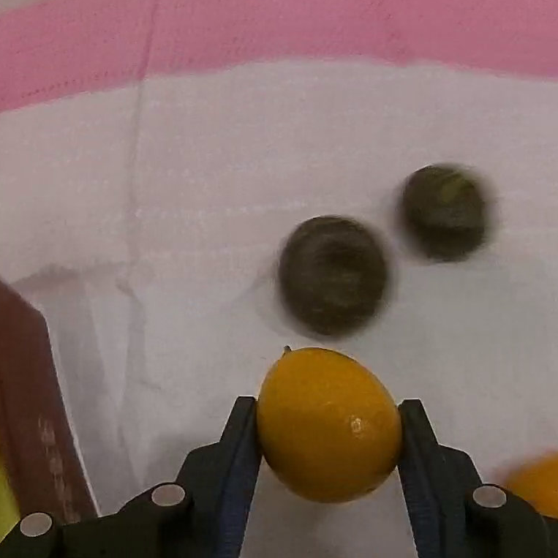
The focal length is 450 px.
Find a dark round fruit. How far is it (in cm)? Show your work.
Pixel: (334, 271)
Edges: (289, 237), (376, 312)
Size in pixels = sqrt((376 - 289)**2 + (312 - 237)**2) = 115 px
True size ~ 4.0 cm
Depth = focal length * true size / size in pixels = 450 * 4.0 / 115 = 15.7 cm
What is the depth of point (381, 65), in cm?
23.5
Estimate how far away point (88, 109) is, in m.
0.211
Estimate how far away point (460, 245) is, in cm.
17.6
